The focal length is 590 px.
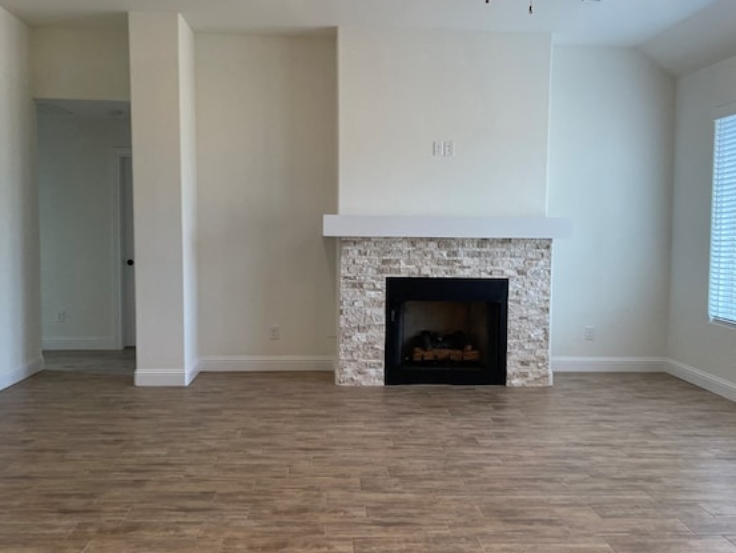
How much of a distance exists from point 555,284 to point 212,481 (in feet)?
11.6

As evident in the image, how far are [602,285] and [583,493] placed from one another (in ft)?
9.40

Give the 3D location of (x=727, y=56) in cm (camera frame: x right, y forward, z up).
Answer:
(274, 453, 167)

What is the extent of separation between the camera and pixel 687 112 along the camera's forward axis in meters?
5.05

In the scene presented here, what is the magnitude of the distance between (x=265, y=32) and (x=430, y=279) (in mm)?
2438

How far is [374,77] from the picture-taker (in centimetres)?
469

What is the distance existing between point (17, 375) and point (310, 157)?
9.85ft

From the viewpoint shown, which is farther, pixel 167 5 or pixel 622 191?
pixel 622 191

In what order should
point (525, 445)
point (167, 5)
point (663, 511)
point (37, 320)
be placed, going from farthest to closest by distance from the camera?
point (37, 320) → point (167, 5) → point (525, 445) → point (663, 511)

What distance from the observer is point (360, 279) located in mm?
4691

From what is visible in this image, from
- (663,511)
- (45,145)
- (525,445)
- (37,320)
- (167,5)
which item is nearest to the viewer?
(663,511)

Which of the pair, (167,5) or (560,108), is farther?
(560,108)

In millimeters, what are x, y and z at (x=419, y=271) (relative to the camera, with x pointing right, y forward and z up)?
(414, 4700, 42)

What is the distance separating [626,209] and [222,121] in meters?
3.61

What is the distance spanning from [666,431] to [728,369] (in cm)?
119

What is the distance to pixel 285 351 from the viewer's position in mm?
5182

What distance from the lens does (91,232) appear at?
6.13 m

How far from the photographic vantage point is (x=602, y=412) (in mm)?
4080

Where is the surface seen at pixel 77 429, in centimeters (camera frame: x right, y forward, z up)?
(-179, 359, -95)

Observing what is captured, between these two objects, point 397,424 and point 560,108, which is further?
point 560,108

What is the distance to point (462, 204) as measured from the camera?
4808mm

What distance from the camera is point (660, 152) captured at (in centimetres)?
522

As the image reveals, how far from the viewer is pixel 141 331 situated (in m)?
4.58
